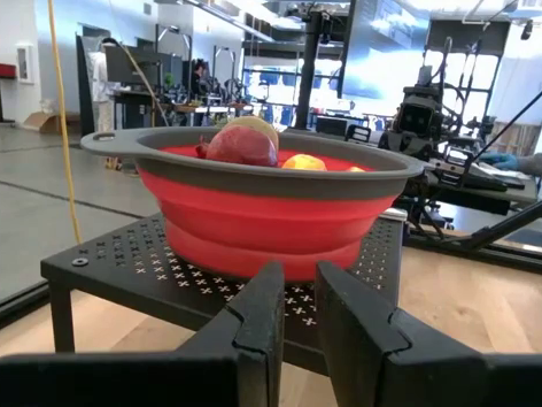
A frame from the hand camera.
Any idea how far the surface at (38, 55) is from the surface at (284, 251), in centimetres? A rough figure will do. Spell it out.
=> six hundred eleven centimetres
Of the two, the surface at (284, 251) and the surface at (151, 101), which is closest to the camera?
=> the surface at (284, 251)
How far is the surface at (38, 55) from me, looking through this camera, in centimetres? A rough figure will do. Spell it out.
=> five hundred centimetres
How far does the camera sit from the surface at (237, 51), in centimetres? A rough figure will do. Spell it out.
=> five hundred five centimetres
